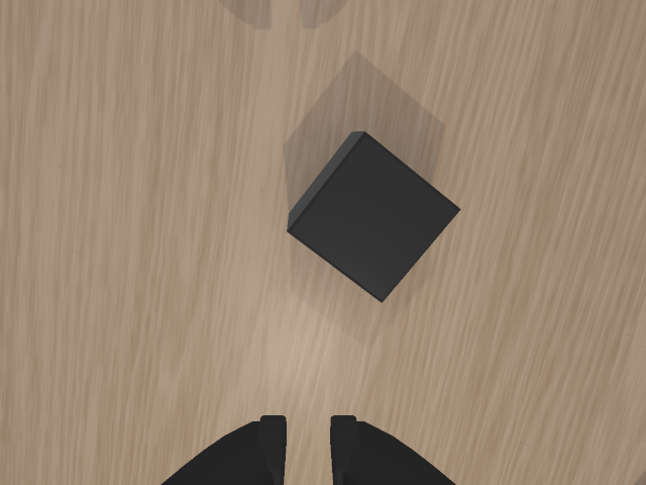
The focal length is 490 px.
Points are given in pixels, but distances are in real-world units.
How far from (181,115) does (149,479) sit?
223 millimetres

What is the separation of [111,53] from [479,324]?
253 millimetres

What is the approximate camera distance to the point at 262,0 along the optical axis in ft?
0.82

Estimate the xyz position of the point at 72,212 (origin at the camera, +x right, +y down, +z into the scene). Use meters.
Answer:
(-0.138, -0.016, 0.268)

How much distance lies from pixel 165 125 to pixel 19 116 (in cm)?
7.6

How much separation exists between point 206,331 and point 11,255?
117 millimetres

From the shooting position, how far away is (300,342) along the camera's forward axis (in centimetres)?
29.1

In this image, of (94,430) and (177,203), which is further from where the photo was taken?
(94,430)

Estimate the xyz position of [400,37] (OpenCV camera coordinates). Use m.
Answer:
(0.040, -0.106, 0.258)

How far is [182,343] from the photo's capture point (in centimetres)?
28.7

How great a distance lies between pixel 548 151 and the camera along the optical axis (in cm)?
27.4

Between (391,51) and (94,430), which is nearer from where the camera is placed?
(391,51)

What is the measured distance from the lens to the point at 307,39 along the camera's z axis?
0.26 metres

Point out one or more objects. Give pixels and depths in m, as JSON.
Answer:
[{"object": "block", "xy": [369, 215], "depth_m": 0.220}]

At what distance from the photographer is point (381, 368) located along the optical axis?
0.30 m

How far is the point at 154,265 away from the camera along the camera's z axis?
27.6cm

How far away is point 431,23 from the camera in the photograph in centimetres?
25.7
